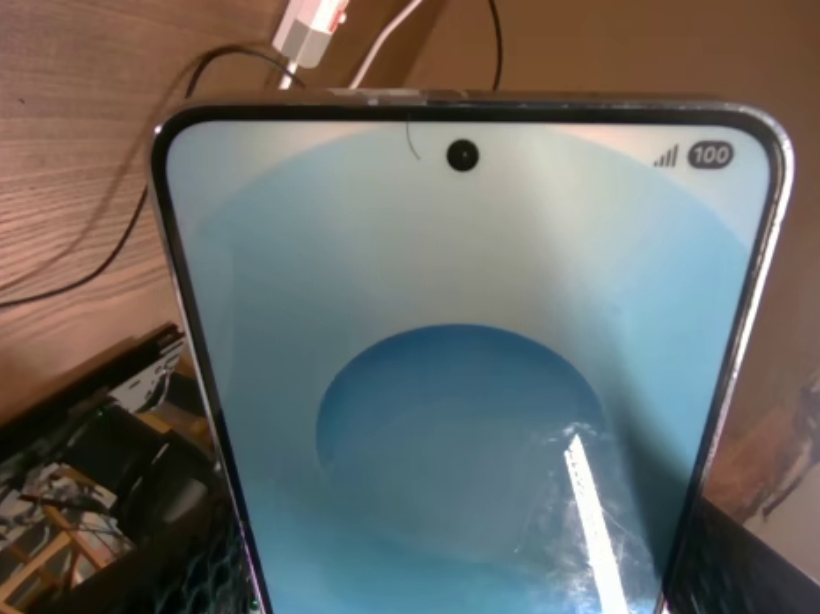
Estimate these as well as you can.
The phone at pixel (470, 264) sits 5 centimeters from the gripper's fingertips.
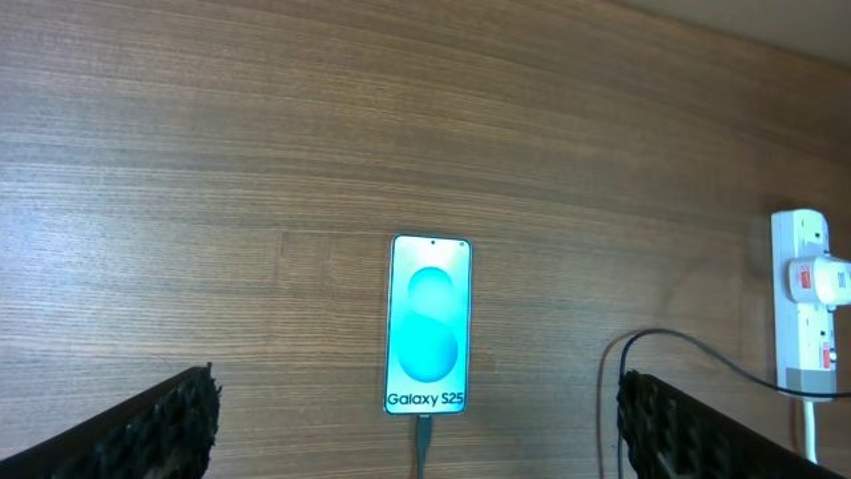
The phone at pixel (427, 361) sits 27 centimeters from the gripper's fingertips.
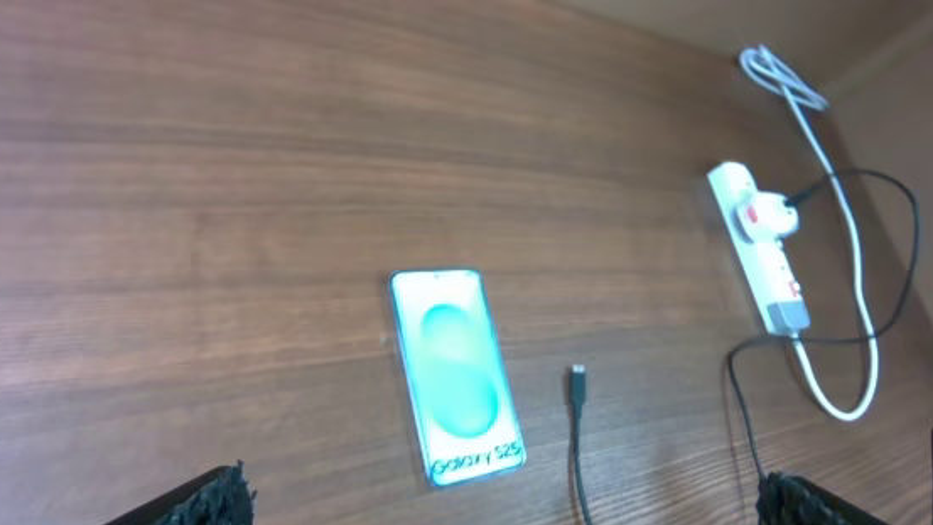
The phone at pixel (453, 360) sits 28 centimeters from the gripper's fingertips.
